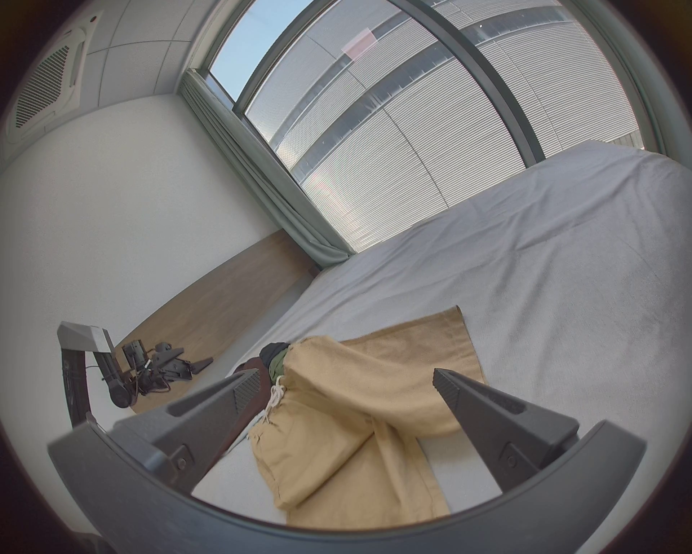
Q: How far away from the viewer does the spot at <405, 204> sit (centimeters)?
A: Depth: 108.4 centimeters.
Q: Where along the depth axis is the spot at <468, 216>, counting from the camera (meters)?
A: 0.613 meters.
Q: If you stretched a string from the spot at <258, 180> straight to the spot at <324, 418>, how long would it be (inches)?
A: It comes to 57.2 inches.
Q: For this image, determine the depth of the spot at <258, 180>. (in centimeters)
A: Estimated at 119.3 centimeters.
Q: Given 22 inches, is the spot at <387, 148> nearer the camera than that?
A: No.
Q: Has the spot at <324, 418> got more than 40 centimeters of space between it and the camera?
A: No.
